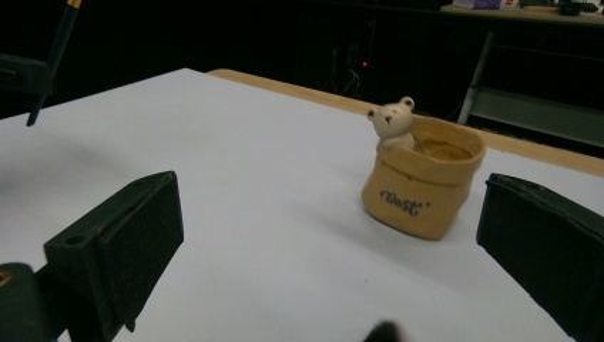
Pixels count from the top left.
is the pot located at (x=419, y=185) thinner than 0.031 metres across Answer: no
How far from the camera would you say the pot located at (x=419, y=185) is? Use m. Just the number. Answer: 0.22
